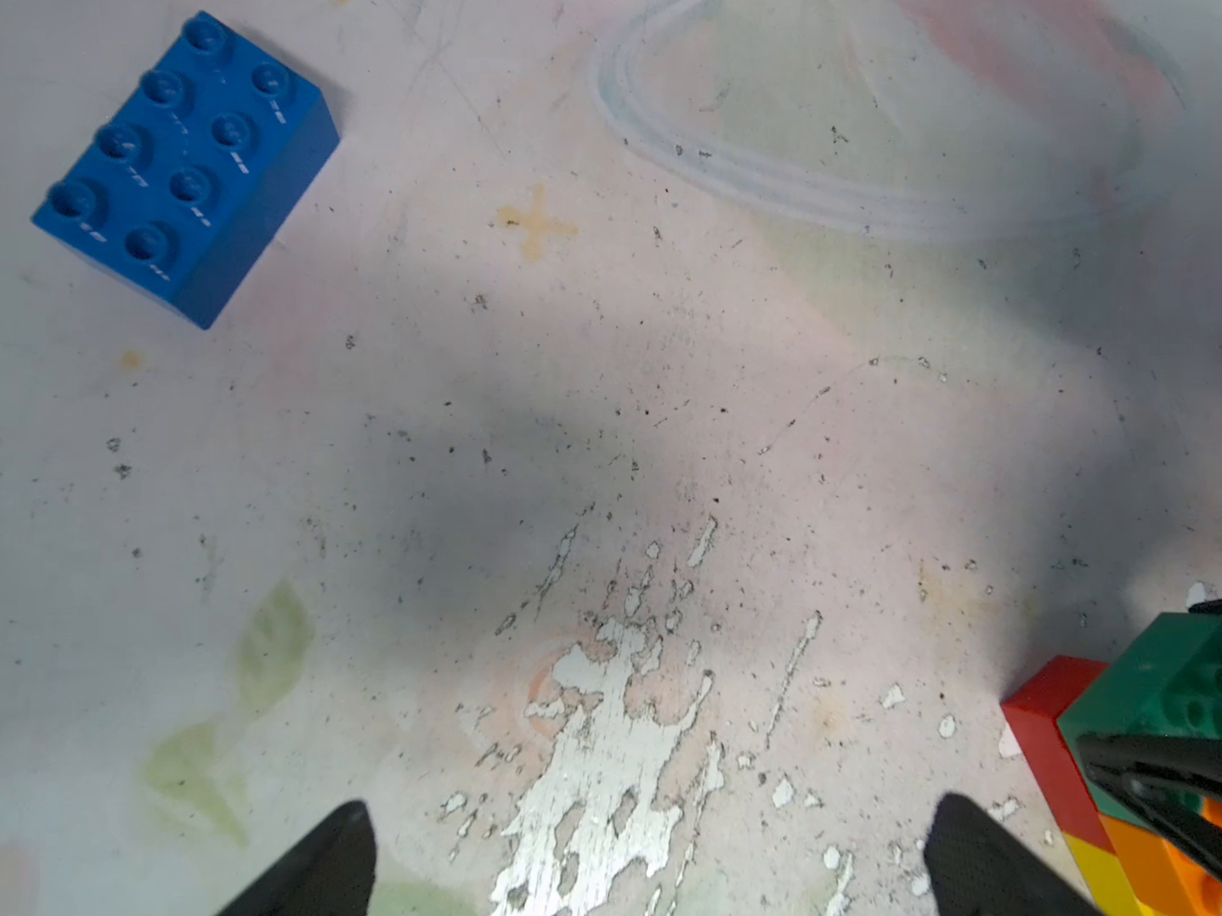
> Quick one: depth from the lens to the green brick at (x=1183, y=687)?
About 17.1 cm.
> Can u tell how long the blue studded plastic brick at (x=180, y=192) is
About 6.2 cm.
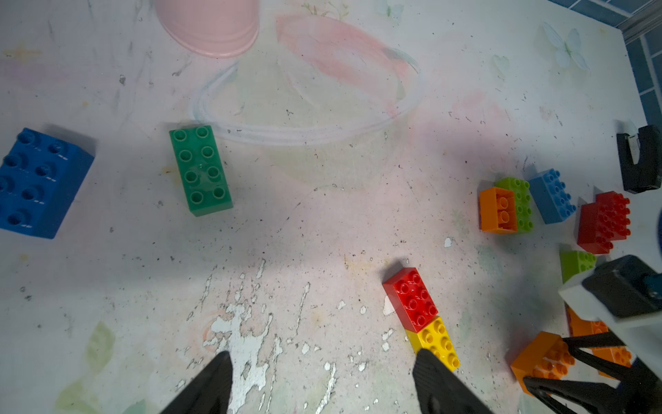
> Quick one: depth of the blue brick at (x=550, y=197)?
About 30.4 cm.
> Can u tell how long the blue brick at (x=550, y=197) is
About 6.6 cm.
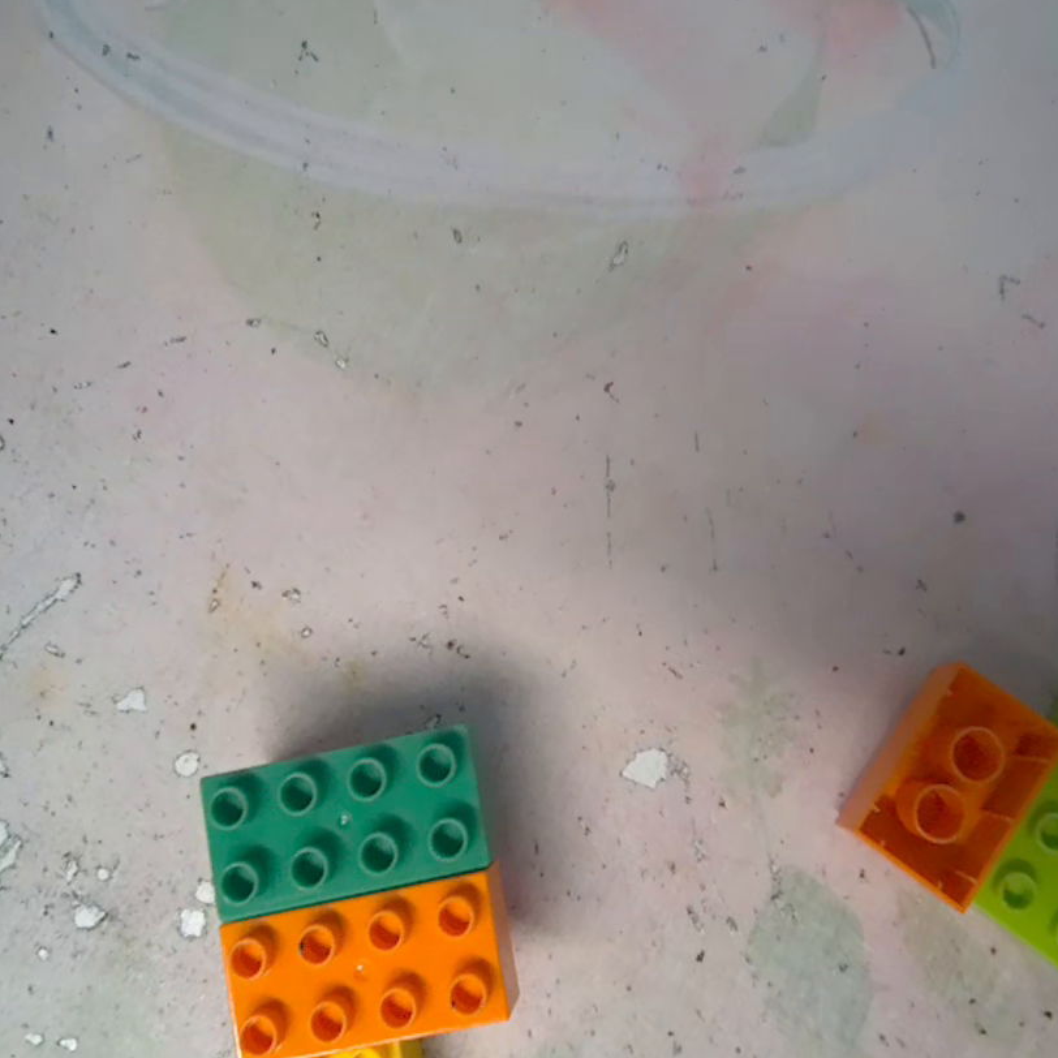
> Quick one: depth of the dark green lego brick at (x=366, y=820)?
About 20.8 cm.
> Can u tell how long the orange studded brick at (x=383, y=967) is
About 6.6 cm.
